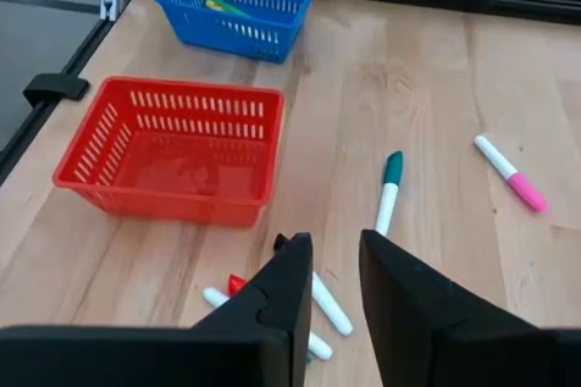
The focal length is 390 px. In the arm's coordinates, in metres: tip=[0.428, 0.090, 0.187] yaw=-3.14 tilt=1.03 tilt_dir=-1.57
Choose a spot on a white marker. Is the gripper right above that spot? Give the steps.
White marker: pixel (325, 352)
Spot straight below the gripper: (309, 385)
Gap right in the image ≈ 0.011 m
Gap up in the image ≈ 0.019 m
Image right, in the arm's axes = (cos(yaw), sin(yaw)) = (cos(-3.14), sin(-3.14)) = (-1.000, -0.002)
Image up, in the arm's axes = (-sin(yaw), cos(yaw)) = (0.002, -1.000)
Move = gap right × image right + gap up × image up = 0.011 × (-1.000, -0.002) + 0.019 × (0.002, -1.000) = (-0.011, -0.019) m
Target = tip + move = (0.428, 0.090) + (-0.011, -0.019) = (0.417, 0.071) m
Distance to move = √((-0.011)² + (-0.019)²) = 0.022 m
Lined up (within 0.02 m)? 0.022 ≥ 0.02, so no
